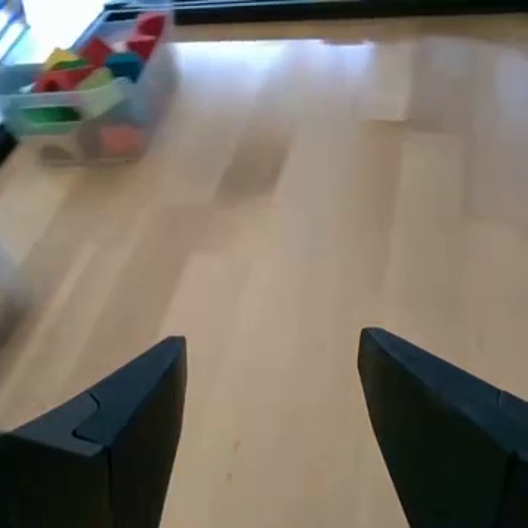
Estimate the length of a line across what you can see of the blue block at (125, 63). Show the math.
Real span ≈ 3.3 cm
Edge pixels: (107, 58), (142, 69)
Span in pixels = √((142 - 107)² + (69 - 58)²) = 37 px
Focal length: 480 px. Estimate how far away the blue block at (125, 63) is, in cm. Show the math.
Distance from the camera = focal length · real span / span in pixels = 480 · 3.3 / 37 = 42.8 cm
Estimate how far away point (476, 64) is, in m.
0.444
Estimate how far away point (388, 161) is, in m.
0.387
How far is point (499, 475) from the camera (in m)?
0.060
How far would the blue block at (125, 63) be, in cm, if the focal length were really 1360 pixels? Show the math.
Distance from the camera = focal length · real span / span in pixels = 1360 · 3.3 / 37 = 121.3 cm
